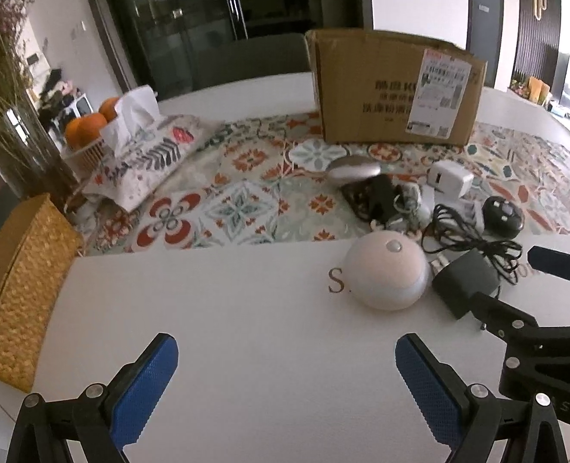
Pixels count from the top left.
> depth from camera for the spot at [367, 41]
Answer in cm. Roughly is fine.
Its depth is about 23cm.
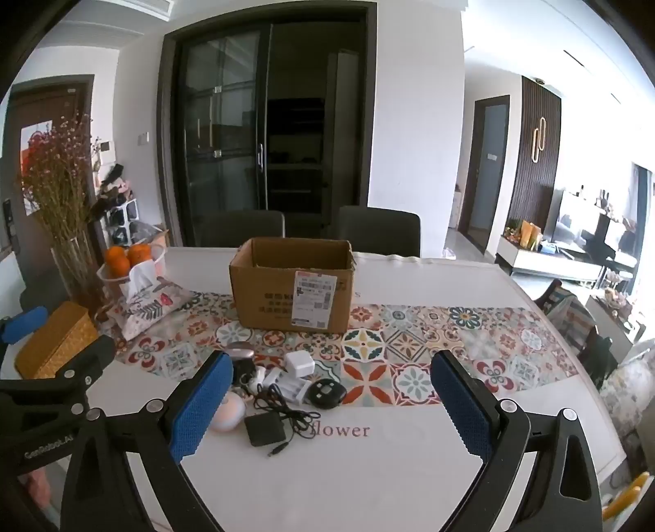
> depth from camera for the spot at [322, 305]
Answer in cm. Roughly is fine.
Its depth is about 48cm.
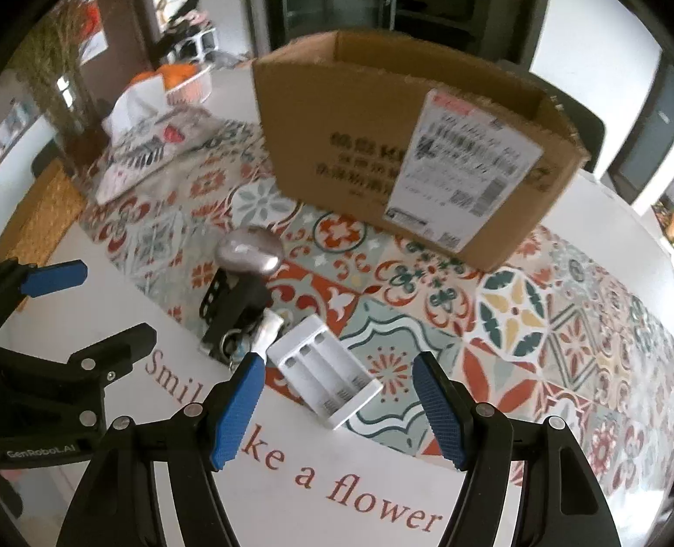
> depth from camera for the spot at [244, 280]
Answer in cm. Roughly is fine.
Its depth is about 20cm.
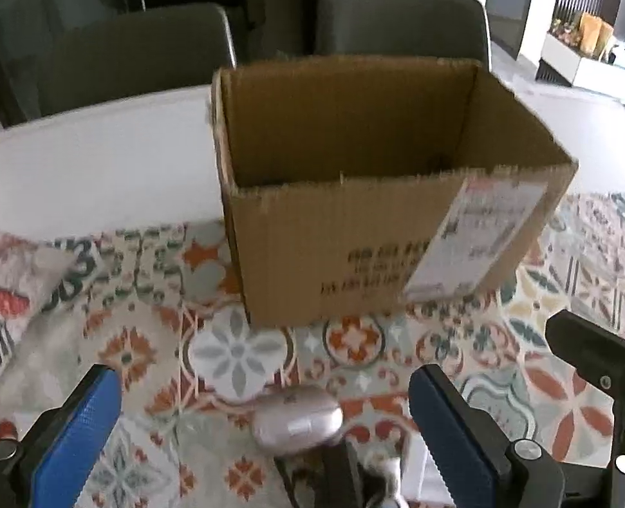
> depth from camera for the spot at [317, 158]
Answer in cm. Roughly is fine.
Its depth is about 36cm.
